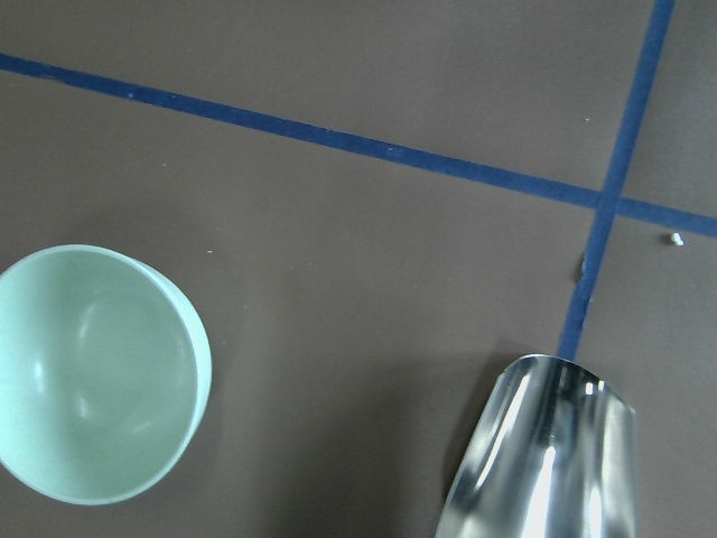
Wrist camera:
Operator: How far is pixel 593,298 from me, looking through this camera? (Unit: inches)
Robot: The camera is 11.2 in from pixel 593,298.
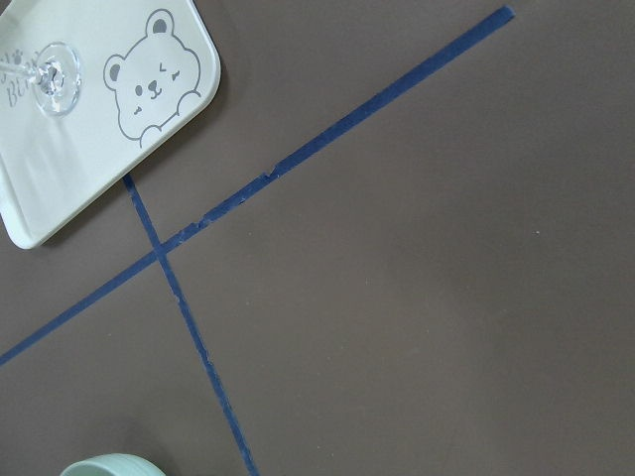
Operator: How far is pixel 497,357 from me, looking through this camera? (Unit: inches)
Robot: The camera is 11.4 in from pixel 497,357.
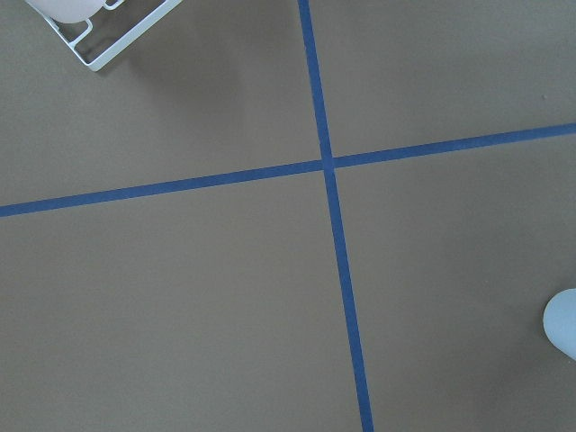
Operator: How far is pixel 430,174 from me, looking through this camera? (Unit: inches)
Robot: The camera is 15.1 in from pixel 430,174.
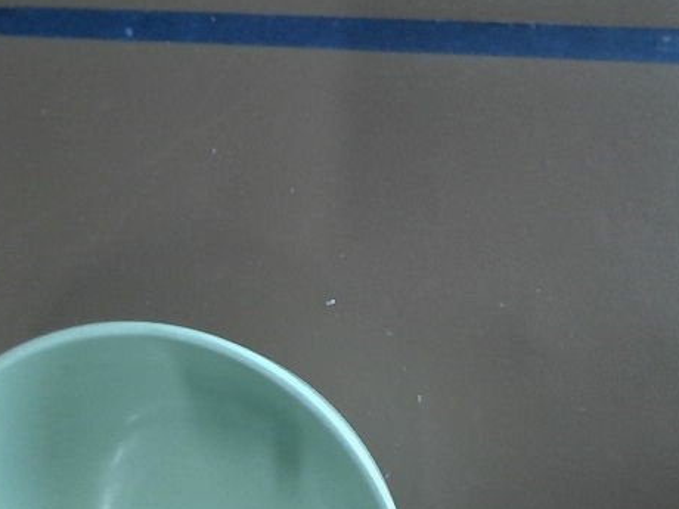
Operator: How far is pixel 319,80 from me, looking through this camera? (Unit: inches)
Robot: The camera is 8.4 in from pixel 319,80.
